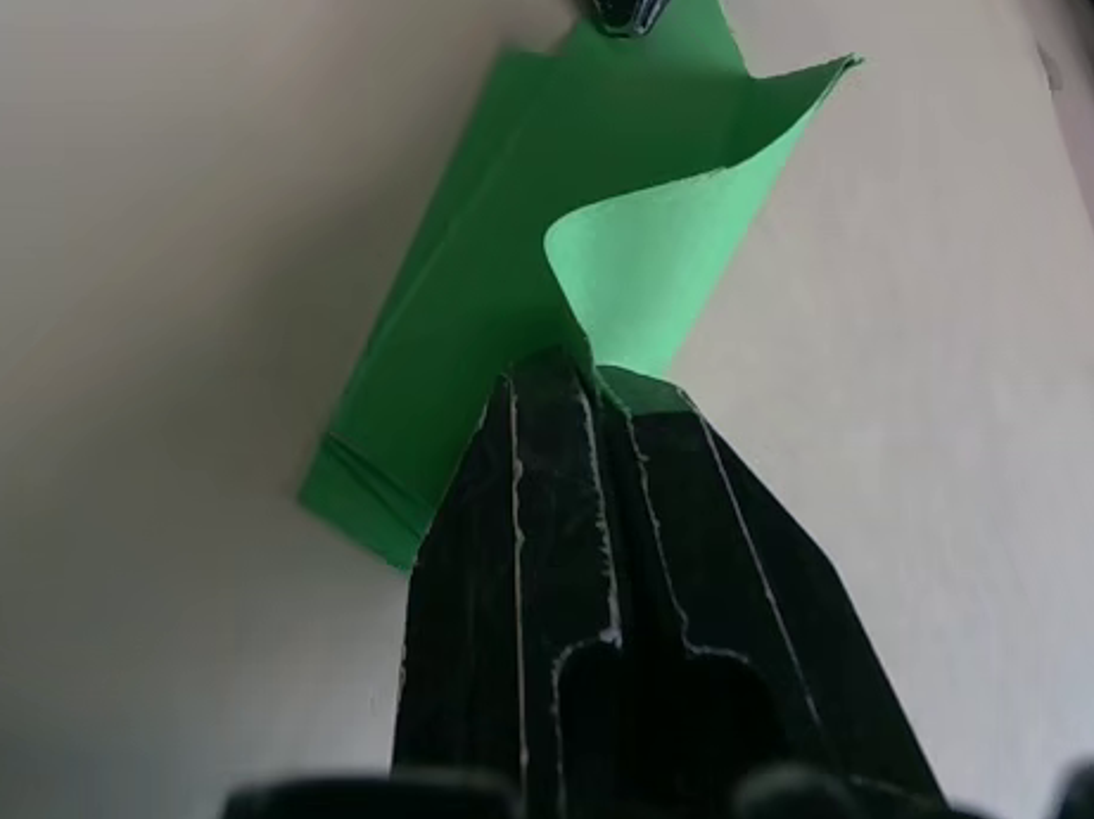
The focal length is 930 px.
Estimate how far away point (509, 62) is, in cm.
13.5
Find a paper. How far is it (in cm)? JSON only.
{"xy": [606, 221], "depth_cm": 11.7}
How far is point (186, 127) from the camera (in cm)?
9.6
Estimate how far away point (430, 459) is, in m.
0.097
